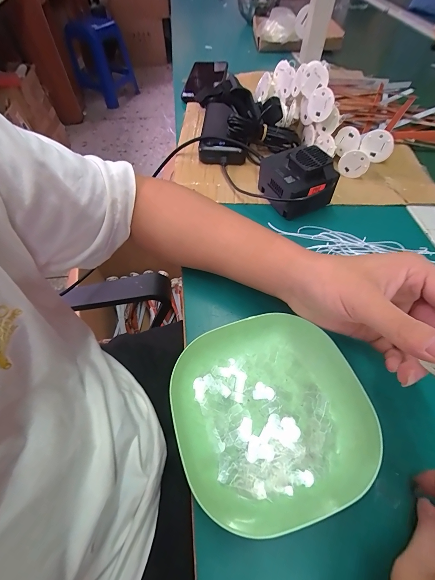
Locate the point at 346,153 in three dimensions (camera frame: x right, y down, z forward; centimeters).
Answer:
(17.9, -18.9, 37.6)

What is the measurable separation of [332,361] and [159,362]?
0.986 feet

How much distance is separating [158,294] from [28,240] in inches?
10.37

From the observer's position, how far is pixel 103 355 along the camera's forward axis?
41.3 cm

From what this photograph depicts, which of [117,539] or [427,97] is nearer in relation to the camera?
[117,539]

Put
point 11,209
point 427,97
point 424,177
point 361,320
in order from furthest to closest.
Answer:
point 427,97, point 424,177, point 11,209, point 361,320

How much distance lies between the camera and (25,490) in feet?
0.790

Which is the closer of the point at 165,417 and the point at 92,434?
the point at 92,434

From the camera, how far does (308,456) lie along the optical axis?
0.204m

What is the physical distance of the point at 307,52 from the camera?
67.7cm

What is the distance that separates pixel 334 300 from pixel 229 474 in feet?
0.484

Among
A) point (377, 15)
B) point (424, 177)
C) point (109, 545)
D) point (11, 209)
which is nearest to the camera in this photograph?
point (11, 209)

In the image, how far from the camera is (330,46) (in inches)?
29.30

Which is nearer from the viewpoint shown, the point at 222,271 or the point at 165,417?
the point at 222,271

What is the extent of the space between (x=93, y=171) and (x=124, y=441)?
31.6cm

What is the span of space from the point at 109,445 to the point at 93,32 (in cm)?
276.2

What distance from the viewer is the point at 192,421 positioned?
22.0 centimetres

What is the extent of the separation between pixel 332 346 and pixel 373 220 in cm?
23.0

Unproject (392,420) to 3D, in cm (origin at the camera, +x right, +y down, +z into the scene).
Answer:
(14.1, 10.5, 21.8)

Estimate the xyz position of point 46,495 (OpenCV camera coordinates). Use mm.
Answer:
(-160, 192, 254)

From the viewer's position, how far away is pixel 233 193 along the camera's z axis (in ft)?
1.267

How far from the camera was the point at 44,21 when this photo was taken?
5.535 ft

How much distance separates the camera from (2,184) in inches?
7.92
